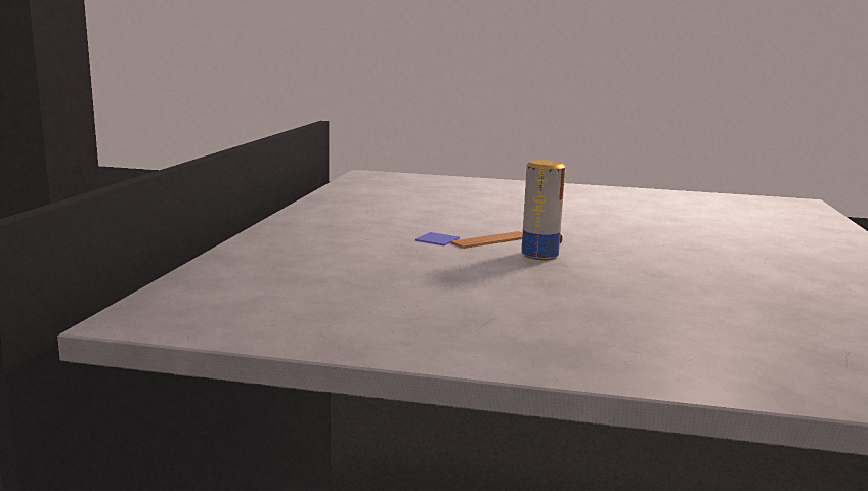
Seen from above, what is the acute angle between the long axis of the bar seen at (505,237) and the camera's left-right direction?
34°
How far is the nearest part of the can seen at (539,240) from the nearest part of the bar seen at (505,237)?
55 millimetres
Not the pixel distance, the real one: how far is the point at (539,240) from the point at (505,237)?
114 millimetres
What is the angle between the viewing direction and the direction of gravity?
75°
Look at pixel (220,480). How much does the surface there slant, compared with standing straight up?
0°
